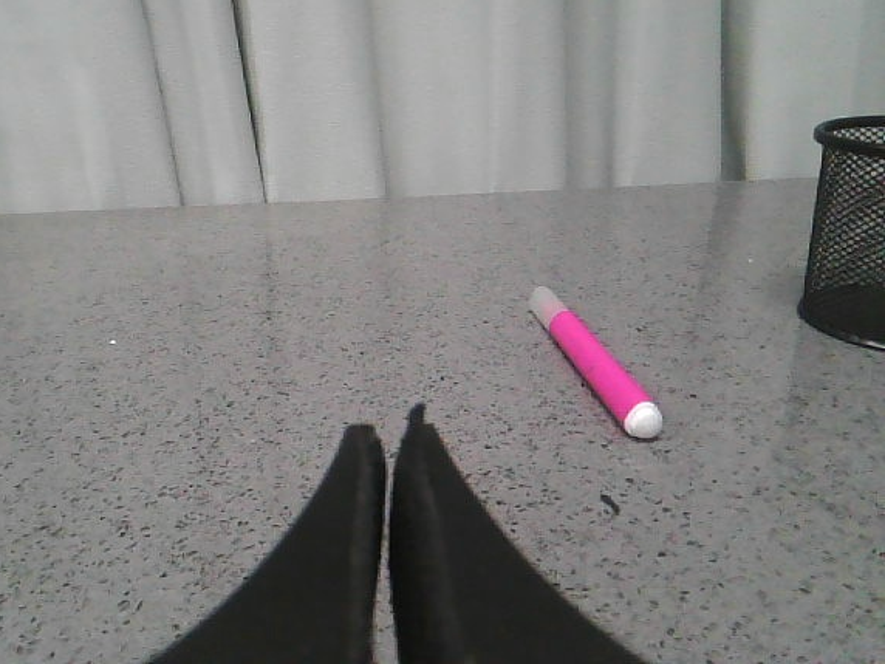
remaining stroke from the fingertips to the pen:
17 cm
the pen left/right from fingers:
right 10 cm
